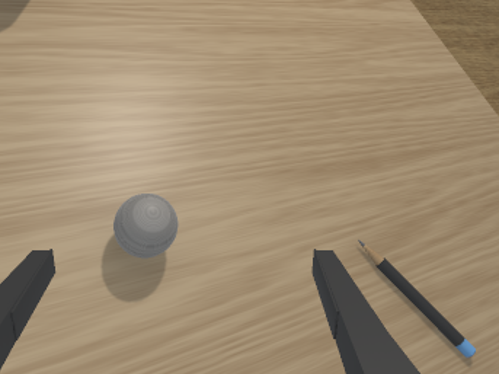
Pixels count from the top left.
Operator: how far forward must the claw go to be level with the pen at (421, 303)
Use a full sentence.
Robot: Looking down the gripper's axis, the fingertips are behind the pen at (421, 303) by 11.3 cm.
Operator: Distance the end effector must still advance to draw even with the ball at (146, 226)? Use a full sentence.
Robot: The fingertips would draw even with the ball at (146, 226) after a forward move of 6.9 cm.
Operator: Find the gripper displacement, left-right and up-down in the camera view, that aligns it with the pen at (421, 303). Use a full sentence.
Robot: The alignment correction needed for the pen at (421, 303) in the gripper's own frame is 16.6 cm to the right and 11.6 cm down.
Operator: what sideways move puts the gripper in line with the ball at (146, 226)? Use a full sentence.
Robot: The off-center distance of the ball at (146, 226) from the gripper centerline is 2.8 cm to the left.
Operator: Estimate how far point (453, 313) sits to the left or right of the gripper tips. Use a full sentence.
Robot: Seen from the wrist camera, point (453, 313) is offset from the fingertips by 19.8 cm to the right.
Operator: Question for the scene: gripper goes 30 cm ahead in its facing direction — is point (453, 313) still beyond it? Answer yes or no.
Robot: no
